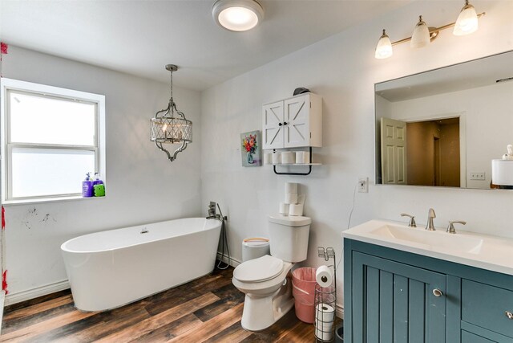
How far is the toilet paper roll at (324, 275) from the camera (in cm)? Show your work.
Edges: (324, 265), (324, 287)
Real span ≈ 16.8 cm
Apparent span = 287 − 265 = 22 px
Focal length ≈ 240 px
Distance = focal length × real span / apparent span = 240 × 16.8 / 22 = 183.3 cm
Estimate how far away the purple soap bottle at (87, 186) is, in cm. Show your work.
Edges: (87, 172), (87, 197)
Real span ≈ 28.2 cm
Apparent span = 197 − 172 = 25 px
Distance = focal length × real span / apparent span = 240 × 28.2 / 25 = 270.7 cm
